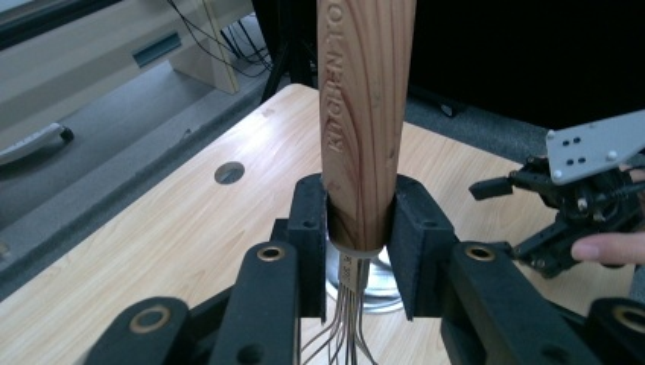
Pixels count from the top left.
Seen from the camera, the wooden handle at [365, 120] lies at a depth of 8 centimeters.
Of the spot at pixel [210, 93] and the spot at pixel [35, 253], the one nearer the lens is the spot at pixel [35, 253].
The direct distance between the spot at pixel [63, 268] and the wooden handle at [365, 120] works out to 53 centimeters.
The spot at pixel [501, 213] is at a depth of 42 centimeters.
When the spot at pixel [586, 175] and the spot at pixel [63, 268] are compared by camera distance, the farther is the spot at pixel [63, 268].
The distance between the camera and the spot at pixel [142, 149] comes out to 149 centimeters.
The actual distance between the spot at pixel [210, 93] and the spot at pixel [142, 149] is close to 46 centimeters.
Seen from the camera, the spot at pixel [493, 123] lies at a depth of 137 centimeters.
